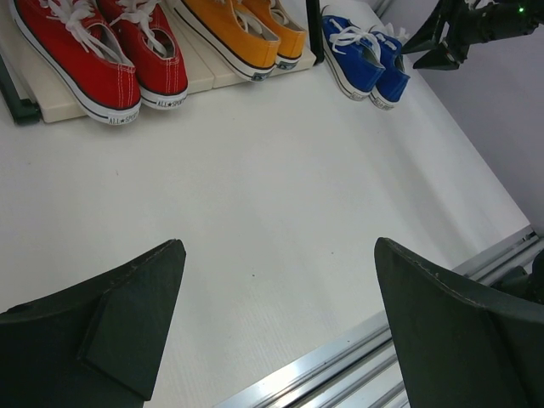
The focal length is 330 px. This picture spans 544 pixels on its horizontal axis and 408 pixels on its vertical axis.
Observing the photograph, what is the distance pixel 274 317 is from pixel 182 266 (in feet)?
0.840

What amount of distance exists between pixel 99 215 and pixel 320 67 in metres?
0.498

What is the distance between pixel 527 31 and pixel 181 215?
572mm

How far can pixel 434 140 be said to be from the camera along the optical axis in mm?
701

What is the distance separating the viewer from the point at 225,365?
1.104ft

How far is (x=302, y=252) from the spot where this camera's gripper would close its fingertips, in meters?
0.292

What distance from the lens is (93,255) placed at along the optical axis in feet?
1.100

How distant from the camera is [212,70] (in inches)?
19.50

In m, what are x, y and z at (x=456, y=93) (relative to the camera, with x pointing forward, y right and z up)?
(0.815, 0.445, 0.274)

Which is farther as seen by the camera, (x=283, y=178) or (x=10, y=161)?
(x=283, y=178)

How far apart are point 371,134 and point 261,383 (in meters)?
0.463

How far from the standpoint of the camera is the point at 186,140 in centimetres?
44.8

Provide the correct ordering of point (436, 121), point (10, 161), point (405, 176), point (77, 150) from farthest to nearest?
point (436, 121), point (405, 176), point (77, 150), point (10, 161)

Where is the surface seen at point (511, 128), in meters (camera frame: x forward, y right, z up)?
(0.739, 0.528, 0.171)

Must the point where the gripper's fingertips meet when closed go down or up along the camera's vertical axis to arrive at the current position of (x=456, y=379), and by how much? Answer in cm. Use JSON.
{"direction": "down", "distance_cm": 2.4}

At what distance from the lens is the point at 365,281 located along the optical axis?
0.454m

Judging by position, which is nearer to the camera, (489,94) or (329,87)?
(329,87)

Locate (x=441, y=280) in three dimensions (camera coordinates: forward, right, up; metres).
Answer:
(0.092, 0.046, -0.021)

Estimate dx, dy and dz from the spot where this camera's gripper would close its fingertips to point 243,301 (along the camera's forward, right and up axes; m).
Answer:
(0.225, -0.038, -0.090)

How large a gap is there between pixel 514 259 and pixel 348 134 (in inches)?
15.85

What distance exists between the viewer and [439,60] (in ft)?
2.143

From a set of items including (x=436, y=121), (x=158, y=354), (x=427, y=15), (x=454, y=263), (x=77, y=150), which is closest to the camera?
(x=158, y=354)

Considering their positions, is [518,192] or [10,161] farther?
[518,192]

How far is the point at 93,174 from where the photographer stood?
1.230ft

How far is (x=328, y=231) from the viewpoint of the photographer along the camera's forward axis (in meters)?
0.470

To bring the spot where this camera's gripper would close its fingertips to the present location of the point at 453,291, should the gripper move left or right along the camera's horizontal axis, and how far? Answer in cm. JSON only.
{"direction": "right", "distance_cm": 4.5}

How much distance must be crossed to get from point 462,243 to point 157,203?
50.7 centimetres
